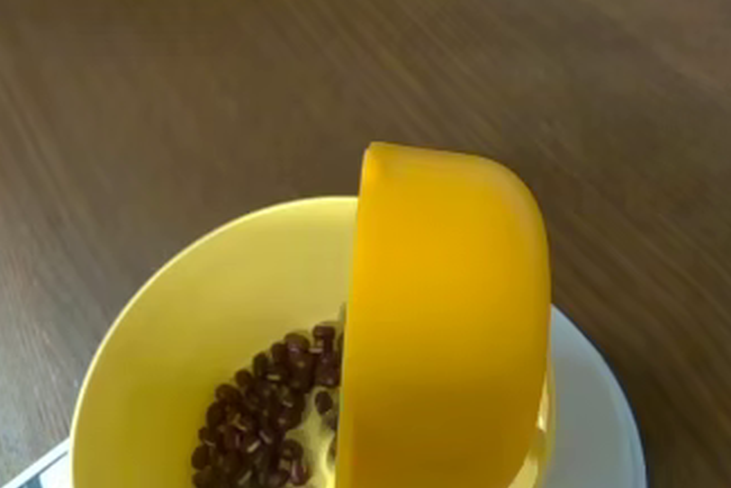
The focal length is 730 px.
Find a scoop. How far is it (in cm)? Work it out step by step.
Pixel: (450, 293)
Opposite edges: (344, 364), (542, 377)
Span in the image = √((542 − 344)² + (377 − 364)²) = 198 px
True span ≈ 3.0 cm
Depth = focal length × true span ÷ span in the image = 730 × 3.0 ÷ 198 = 11.1 cm
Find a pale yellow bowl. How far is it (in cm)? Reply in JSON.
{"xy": [250, 286], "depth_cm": 21.7}
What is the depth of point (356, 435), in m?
0.105
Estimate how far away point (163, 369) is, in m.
0.209
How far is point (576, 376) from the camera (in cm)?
20.7
